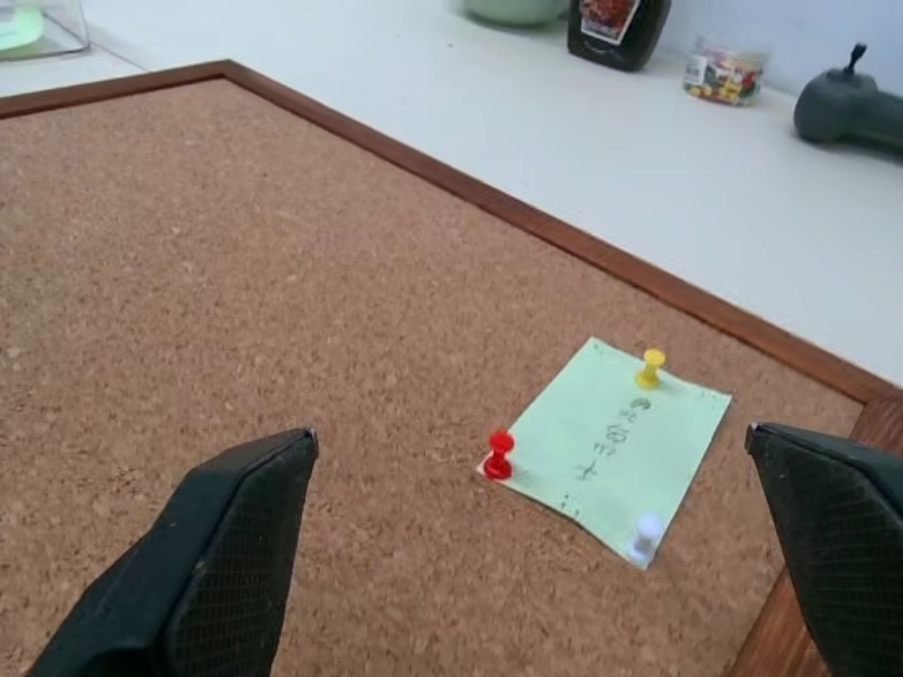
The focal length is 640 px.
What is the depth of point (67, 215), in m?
0.234
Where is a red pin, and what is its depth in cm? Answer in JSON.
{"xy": [497, 466], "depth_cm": 17.0}
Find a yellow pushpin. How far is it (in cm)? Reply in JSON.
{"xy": [648, 380], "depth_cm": 20.6}
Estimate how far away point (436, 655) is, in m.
0.133
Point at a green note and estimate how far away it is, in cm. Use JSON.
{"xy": [609, 450], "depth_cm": 18.1}
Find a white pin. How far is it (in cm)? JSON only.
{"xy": [652, 528], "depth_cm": 15.2}
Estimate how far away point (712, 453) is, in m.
0.188
